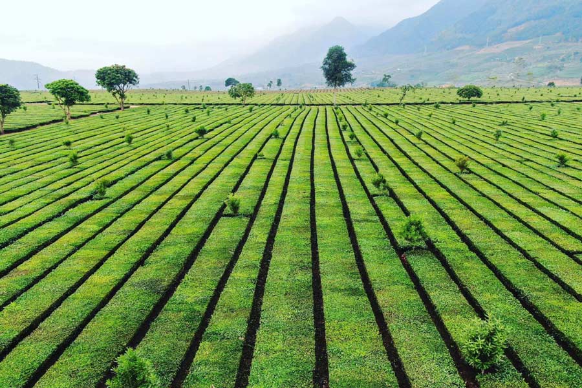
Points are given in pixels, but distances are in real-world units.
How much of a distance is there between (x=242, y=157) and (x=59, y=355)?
28279mm

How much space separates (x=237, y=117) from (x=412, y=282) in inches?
2536

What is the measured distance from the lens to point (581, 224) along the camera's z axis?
20.0 meters

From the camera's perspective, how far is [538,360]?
1062 centimetres

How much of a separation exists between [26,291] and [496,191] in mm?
30219

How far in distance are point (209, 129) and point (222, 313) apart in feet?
160

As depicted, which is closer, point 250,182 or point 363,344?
point 363,344

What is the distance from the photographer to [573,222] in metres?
20.2

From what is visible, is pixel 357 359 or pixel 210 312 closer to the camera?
pixel 357 359

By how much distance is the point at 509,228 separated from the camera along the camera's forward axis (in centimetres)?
1964

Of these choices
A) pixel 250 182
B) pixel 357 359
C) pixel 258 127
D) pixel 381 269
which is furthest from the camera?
pixel 258 127

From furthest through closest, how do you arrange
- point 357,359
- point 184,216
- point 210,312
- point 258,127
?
point 258,127 → point 184,216 → point 210,312 → point 357,359

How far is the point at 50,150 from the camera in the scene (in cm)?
4238

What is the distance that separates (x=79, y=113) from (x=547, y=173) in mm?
89587

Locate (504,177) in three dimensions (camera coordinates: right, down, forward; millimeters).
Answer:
(19097, -1473, 30062)

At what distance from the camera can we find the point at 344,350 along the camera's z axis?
11.2 m

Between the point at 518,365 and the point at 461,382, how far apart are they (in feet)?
7.44

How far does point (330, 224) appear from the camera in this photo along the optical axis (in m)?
20.7

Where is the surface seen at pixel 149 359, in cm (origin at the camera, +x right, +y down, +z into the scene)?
(-454, 531, 1081)

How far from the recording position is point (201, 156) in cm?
3897

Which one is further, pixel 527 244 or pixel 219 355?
pixel 527 244

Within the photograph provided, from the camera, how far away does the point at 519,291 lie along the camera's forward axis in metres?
13.9

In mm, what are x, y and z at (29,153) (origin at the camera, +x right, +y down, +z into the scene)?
(-31973, -4940, 41125)
